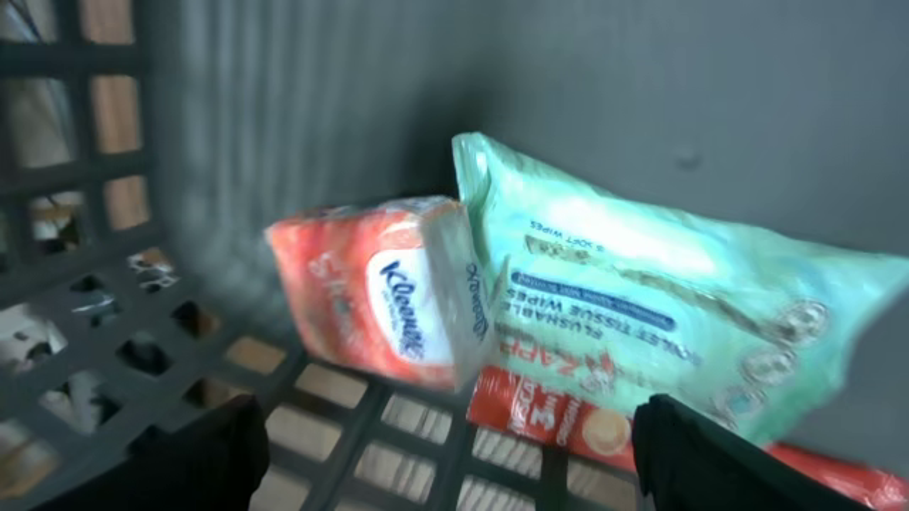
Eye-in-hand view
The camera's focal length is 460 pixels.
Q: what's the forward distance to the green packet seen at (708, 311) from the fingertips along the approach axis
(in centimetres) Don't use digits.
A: four centimetres
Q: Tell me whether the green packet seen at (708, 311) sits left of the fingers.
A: no
